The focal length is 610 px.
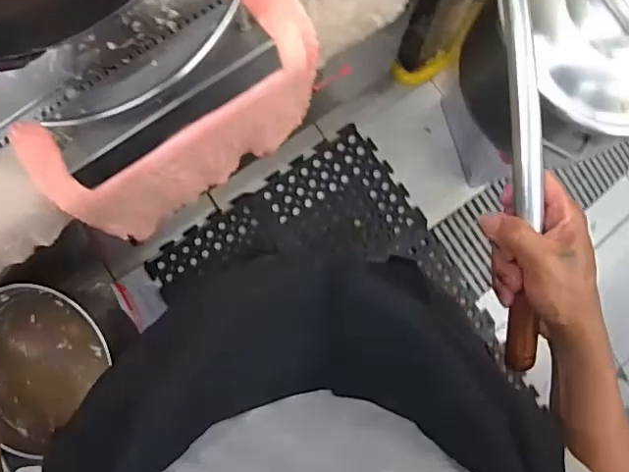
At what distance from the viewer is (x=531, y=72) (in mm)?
424

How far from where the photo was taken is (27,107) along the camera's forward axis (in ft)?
2.146

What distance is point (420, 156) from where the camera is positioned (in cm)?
137.2

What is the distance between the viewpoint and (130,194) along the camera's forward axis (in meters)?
0.682

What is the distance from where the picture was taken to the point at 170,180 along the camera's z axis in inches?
28.73

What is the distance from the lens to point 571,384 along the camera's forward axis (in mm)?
430

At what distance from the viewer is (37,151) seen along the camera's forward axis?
59.1 centimetres

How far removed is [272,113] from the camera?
0.711 m

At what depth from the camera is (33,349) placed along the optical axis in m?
0.854
